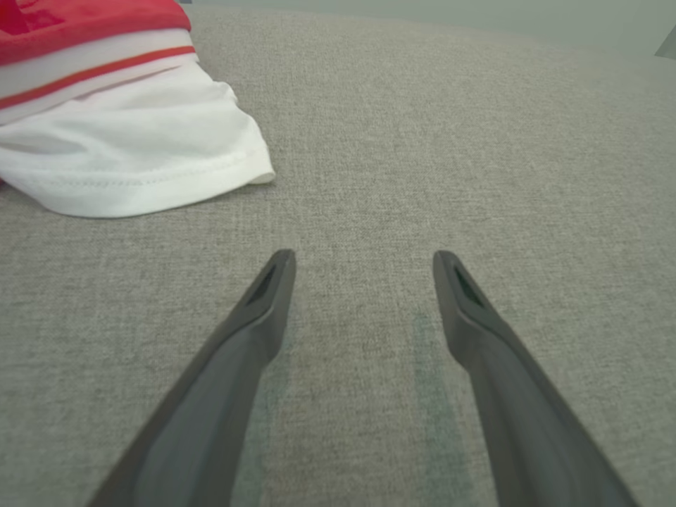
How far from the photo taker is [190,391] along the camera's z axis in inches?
2.50

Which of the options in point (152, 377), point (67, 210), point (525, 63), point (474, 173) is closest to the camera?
point (152, 377)

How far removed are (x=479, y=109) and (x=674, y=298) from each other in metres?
0.128

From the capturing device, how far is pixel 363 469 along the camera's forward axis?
0.093 m

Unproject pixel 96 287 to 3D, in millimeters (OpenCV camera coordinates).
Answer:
(-74, 10, 108)

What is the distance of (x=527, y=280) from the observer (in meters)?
0.126

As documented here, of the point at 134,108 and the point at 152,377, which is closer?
the point at 152,377

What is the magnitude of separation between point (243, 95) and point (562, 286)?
0.542 feet

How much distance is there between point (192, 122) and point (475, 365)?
0.123 meters

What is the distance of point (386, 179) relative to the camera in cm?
14.5

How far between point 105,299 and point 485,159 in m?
0.162

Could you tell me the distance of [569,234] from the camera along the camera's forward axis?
0.140 metres

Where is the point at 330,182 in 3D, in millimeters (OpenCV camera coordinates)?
(-3, -29, 141)

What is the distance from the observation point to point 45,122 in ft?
0.367

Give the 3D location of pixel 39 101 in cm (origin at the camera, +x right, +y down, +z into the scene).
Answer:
(-10.0, -5.1, 11.3)

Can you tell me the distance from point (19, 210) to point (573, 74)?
0.336m

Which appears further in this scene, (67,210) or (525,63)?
(525,63)

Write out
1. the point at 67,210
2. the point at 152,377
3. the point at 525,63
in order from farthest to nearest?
1. the point at 525,63
2. the point at 67,210
3. the point at 152,377

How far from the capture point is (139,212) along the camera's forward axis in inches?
4.78

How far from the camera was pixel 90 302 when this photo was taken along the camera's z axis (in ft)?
0.345

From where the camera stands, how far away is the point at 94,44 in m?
0.123

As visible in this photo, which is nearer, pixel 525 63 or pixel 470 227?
pixel 470 227

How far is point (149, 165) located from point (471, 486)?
0.144m
